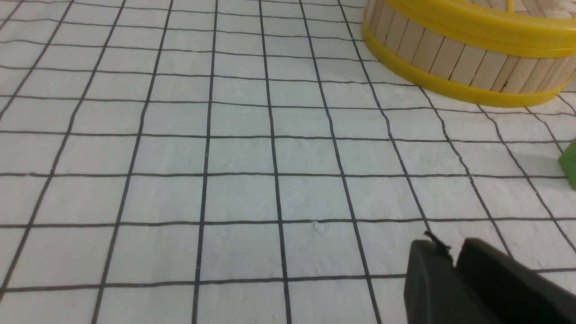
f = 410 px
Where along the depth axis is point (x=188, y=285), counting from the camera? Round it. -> Roughly 22 centimetres
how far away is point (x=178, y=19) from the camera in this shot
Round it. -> Roughly 42 centimetres
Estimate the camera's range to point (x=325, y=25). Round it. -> Roughly 45 centimetres
